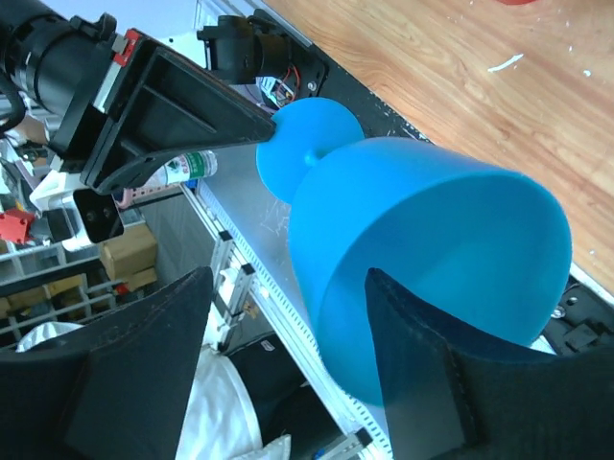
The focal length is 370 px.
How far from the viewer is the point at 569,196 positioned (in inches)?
14.03

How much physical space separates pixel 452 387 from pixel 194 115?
0.685 ft

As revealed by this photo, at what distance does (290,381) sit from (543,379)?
1071 mm

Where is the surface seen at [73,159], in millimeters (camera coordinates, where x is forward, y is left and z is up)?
(223, 139, 41)

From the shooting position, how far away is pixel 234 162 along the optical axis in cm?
82.3

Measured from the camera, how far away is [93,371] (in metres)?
0.065

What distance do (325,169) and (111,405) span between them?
10.1 centimetres

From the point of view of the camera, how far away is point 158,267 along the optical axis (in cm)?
399.5

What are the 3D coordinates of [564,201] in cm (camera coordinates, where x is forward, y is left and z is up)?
(36.0, -25.4, 2.5)

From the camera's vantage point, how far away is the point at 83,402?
6.3 cm

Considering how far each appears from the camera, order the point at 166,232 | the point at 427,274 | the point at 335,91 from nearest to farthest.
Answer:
1. the point at 427,274
2. the point at 335,91
3. the point at 166,232

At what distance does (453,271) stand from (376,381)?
0.057 m

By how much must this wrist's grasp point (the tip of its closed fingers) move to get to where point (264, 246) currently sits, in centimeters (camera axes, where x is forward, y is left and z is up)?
(66.7, 8.1, -2.2)

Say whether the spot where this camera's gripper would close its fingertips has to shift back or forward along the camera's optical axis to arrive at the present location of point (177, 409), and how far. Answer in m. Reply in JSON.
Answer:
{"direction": "back", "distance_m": 0.040}

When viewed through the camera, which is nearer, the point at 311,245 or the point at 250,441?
the point at 311,245

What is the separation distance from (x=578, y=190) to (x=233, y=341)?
97.2 cm

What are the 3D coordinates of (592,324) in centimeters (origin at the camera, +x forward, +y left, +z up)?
(36.5, -28.5, -9.6)

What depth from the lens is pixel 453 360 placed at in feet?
0.211

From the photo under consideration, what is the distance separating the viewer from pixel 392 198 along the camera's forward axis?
92 mm

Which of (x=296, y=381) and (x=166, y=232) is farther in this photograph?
(x=166, y=232)

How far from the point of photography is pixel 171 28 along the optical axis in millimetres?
767

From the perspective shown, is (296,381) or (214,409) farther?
(296,381)

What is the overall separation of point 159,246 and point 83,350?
3.982 m

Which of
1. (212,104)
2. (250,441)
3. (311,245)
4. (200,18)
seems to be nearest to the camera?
(311,245)

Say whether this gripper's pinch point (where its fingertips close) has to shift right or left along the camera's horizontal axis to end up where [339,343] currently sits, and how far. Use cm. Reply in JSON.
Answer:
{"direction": "right", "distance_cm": 1.9}

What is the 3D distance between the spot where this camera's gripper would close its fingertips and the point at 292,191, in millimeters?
110

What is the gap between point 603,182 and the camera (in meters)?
0.333
